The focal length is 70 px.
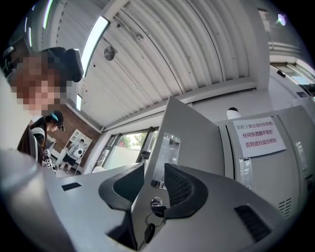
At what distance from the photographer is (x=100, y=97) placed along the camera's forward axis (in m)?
1.879

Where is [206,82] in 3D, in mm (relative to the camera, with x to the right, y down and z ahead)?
(804, -716, 966)

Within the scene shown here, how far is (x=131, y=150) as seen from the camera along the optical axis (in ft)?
6.062

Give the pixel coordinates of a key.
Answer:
(149, 229)

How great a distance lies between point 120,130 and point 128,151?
107.3cm

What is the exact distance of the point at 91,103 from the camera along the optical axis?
2275 millimetres

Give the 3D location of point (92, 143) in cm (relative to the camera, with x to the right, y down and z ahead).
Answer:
(-342.2, 87.9, 325.1)

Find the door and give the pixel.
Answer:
(192,133)

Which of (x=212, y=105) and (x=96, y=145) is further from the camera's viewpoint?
(x=96, y=145)

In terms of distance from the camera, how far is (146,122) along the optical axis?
1.763m

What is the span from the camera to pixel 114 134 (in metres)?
3.299

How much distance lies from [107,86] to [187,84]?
1.800m

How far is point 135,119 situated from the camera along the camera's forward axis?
1.966 metres

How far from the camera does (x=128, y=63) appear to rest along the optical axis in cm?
102.3

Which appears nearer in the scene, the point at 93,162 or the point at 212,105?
the point at 212,105

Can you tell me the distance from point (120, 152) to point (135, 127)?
906mm

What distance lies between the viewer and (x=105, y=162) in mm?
2162

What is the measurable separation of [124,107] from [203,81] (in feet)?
6.424

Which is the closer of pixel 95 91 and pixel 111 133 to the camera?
pixel 95 91
